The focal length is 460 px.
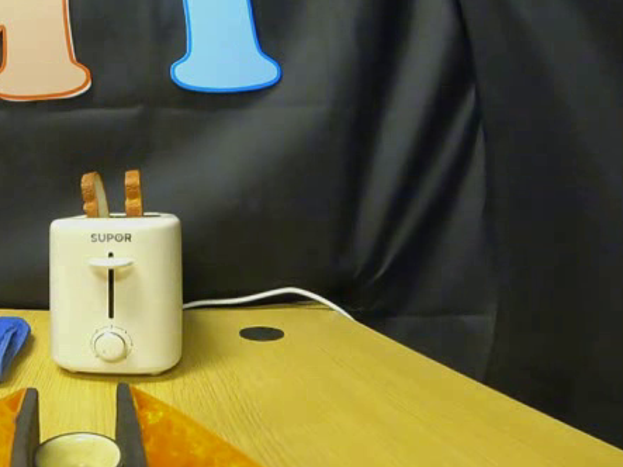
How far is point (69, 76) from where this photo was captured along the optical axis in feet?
1.82

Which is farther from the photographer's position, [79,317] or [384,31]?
[384,31]

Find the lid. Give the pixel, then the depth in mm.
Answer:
[78, 459], 100 mm

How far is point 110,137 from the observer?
1.957 ft

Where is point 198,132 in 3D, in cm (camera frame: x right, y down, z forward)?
(-16.0, -16.7, 62.9)

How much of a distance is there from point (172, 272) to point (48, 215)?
0.34 metres

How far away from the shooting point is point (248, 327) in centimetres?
59.5

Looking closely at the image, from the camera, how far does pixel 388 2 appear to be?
64.3 cm

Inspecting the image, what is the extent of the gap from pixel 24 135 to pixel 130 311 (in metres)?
0.40

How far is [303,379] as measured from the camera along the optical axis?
0.43 m

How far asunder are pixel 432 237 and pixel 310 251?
18.9 cm

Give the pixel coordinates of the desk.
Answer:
(377, 440)

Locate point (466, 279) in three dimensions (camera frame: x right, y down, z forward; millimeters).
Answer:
(247, 78, 667)

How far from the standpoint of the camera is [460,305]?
26.52 inches

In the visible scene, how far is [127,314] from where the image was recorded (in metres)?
0.38

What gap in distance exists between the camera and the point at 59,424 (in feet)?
0.93

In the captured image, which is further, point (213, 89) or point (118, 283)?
point (213, 89)

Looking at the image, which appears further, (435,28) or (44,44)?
(435,28)

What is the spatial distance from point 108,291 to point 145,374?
4.29 inches
